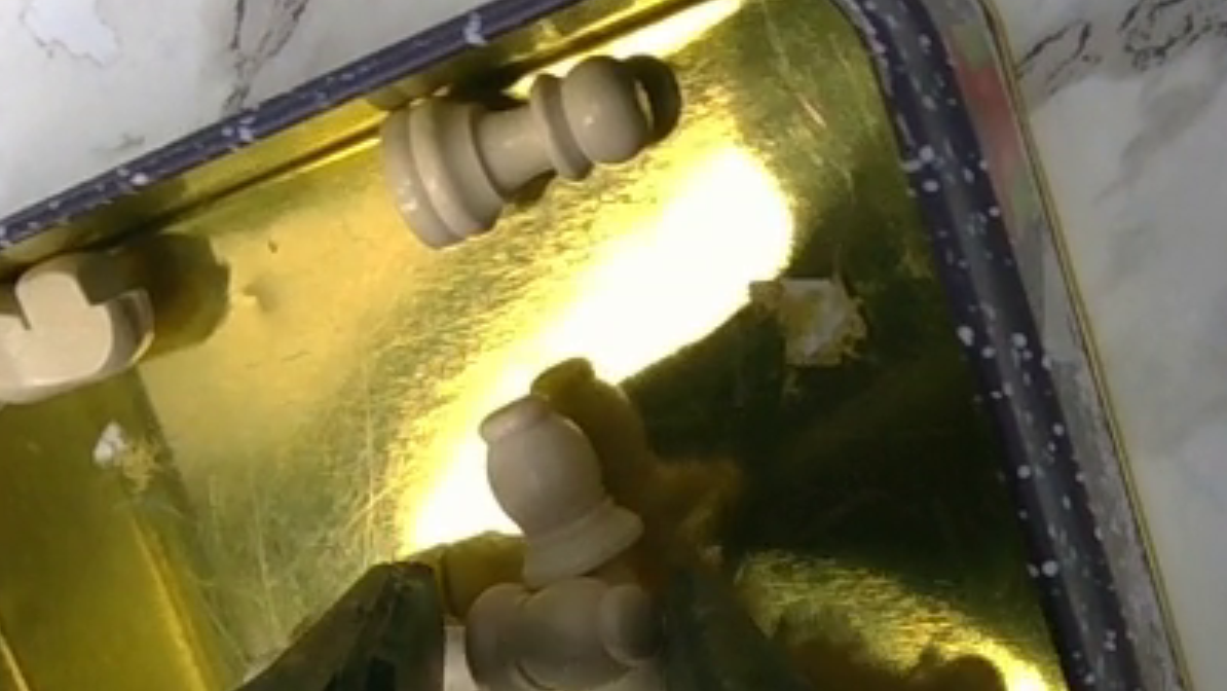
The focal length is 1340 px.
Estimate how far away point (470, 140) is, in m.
0.141
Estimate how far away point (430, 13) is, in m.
0.158
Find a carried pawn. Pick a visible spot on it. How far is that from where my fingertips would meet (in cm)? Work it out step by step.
Where the fingertips would meet: at (548, 596), depth ≈ 14.9 cm
Carried pawn: at (467, 155), depth ≈ 14.1 cm
Forward = object depth - fingertip depth = 14.1 - 14.9 = -0.8 cm
Right of the fingertips ≈ -0.8 cm
Down from the fingertips ≈ -4.7 cm
Straight-line distance = sqrt(forward^2 + right^2 + down^2) = sqrt((-0.8)^2 + (-0.8)^2 + (-4.7)^2) = 4.8 cm
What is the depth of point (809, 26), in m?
0.137
